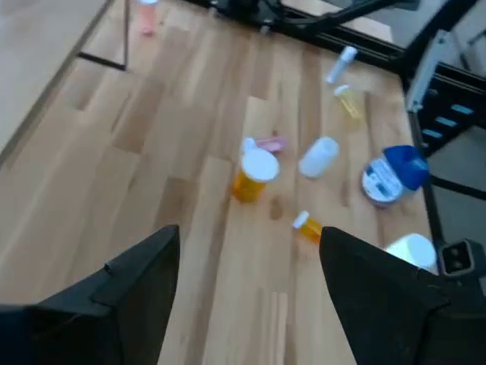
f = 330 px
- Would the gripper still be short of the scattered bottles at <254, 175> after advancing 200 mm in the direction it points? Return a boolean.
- True
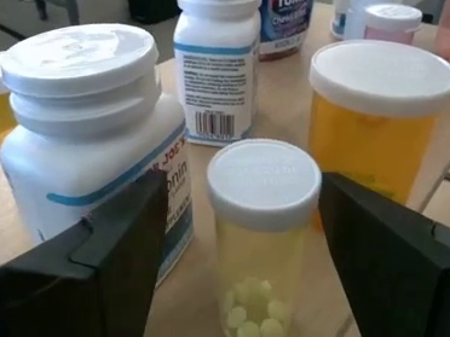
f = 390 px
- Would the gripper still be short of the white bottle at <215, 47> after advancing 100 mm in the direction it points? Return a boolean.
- False
